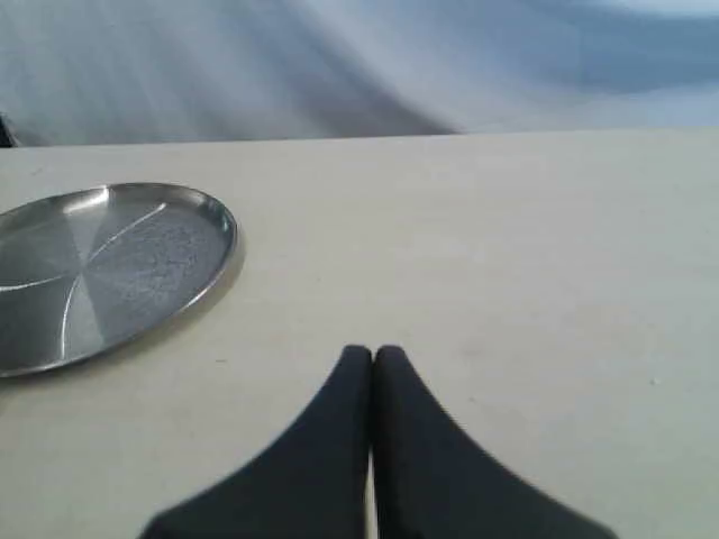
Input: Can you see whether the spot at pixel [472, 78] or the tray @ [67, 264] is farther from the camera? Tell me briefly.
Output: Probably the spot at pixel [472, 78].
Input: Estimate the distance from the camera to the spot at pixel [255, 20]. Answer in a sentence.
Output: That's 36.3 inches.
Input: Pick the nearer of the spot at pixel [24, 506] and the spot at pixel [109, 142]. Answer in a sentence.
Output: That would be the spot at pixel [24, 506].
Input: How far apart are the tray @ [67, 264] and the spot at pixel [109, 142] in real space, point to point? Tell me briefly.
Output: ~27.6 inches
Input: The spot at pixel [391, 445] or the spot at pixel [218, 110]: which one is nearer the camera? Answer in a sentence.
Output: The spot at pixel [391, 445] is closer.
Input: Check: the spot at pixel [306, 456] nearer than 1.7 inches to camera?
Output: No.
